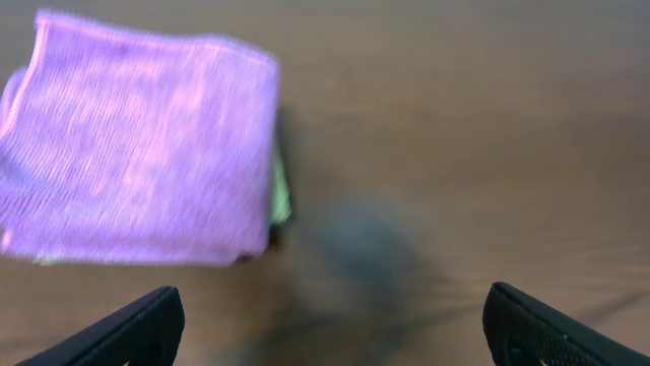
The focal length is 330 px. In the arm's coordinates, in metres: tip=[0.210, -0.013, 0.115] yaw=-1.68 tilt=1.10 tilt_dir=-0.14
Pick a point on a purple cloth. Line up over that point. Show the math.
Purple cloth: at (138, 108)
Spot straight below the gripper: below the picture
Offset right in the picture ~ -0.112 m
Offset up in the picture ~ 0.124 m
Picture right, in the arm's axes = (cos(yaw), sin(yaw)) = (cos(-1.68), sin(-1.68)) = (-0.109, -0.994)
Picture up, in the arm's axes = (-sin(yaw), cos(yaw)) = (0.994, -0.109)
Move = offset right * picture right + offset up * picture up = -0.112 * (-0.109, -0.994) + 0.124 * (0.994, -0.109) = (0.135, 0.098) m
New position = tip + move = (0.210, -0.013) + (0.135, 0.098) = (0.345, 0.085) m
Distance to move = sqrt(0.135**2 + 0.098**2) = 0.167 m
Lined up already (within 0.02 m)? 0.167 >= 0.02, so no
